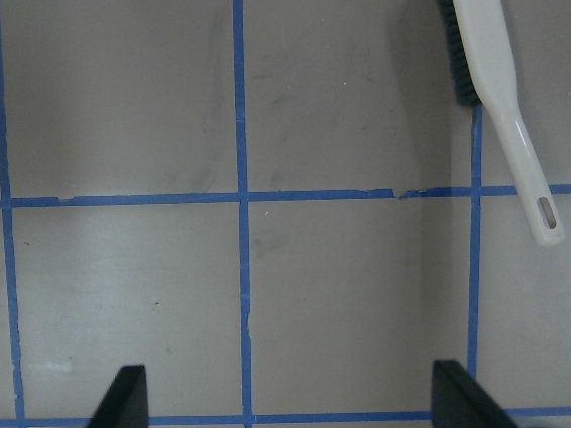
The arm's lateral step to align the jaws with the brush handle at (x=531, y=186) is 22.6 centimetres to the right.
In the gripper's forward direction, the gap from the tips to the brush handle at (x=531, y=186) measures 24.3 centimetres.
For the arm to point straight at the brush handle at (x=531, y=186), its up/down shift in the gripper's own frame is 5.1 centimetres up.
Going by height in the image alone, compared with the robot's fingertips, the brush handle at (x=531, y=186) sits higher.
